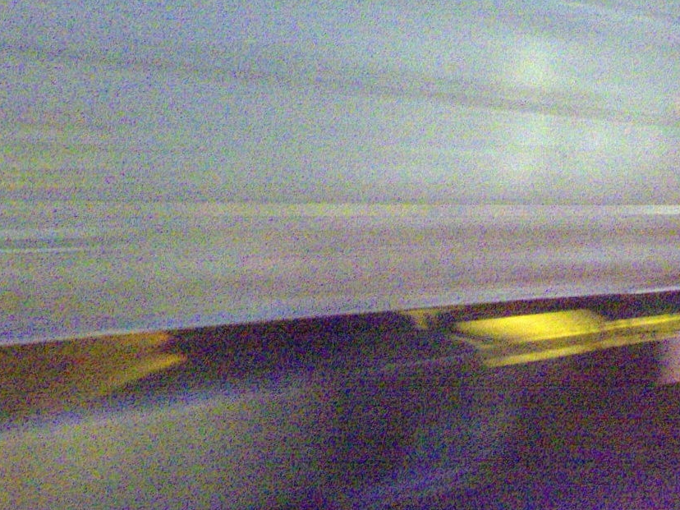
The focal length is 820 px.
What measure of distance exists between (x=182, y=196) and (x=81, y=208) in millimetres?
320

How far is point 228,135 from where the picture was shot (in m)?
3.15

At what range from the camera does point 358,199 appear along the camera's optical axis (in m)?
3.30

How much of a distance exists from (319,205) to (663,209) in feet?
6.75

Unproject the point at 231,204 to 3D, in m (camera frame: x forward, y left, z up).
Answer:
(3.01, 0.37, 0.18)

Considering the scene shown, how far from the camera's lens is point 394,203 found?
11.0 feet

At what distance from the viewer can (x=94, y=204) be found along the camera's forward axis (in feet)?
9.28

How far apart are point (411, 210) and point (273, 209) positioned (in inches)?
24.6

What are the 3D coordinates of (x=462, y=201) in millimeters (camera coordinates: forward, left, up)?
(3566, -545, 227)

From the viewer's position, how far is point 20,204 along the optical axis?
2.75 meters

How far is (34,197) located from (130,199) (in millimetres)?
274

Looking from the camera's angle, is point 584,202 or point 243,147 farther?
point 584,202

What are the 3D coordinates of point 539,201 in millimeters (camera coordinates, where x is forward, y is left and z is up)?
(3789, -950, 243)

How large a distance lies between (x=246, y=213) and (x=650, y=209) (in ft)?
7.41

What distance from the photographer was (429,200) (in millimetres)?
3484

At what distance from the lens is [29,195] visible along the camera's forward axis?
2.79m

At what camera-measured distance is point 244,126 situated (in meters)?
3.16

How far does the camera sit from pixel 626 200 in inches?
160

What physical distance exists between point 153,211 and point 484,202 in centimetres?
144
